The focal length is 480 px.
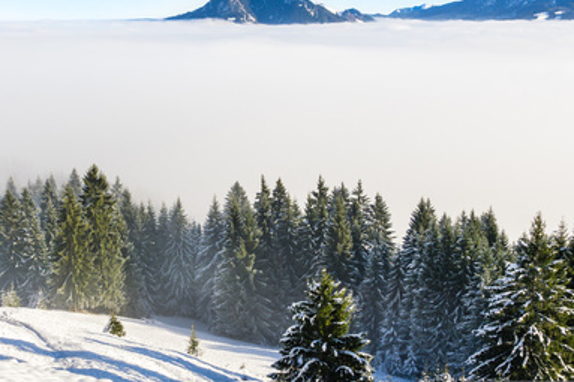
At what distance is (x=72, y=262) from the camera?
53.0 metres

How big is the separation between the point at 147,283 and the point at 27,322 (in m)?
49.0

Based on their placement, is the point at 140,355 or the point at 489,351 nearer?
the point at 140,355

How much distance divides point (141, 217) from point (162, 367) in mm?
57562

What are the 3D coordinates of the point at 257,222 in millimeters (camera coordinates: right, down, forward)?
(-4859, 4869, 72407)

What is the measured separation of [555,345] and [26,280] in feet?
206

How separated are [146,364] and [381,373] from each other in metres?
37.9

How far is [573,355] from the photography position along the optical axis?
2928 centimetres

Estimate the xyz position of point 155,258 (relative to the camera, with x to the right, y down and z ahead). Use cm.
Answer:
(-2144, 1096, 7493)

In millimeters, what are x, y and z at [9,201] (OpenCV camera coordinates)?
(-39474, 1542, 63624)

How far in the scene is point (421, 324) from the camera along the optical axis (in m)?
54.9

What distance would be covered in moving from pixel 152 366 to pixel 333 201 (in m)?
58.1

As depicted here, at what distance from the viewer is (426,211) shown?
68.8 metres

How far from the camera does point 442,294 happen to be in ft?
180

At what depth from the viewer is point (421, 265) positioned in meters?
56.3

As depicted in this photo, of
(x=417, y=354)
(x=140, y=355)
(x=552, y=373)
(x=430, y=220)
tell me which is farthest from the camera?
(x=430, y=220)

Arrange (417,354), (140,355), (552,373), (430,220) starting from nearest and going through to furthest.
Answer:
(140,355)
(552,373)
(417,354)
(430,220)

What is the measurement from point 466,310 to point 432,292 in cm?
376

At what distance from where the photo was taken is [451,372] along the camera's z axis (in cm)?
5139

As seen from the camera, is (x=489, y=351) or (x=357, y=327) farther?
(x=357, y=327)

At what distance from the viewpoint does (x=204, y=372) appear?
73.7ft

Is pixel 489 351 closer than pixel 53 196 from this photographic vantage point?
Yes

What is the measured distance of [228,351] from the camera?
160 feet
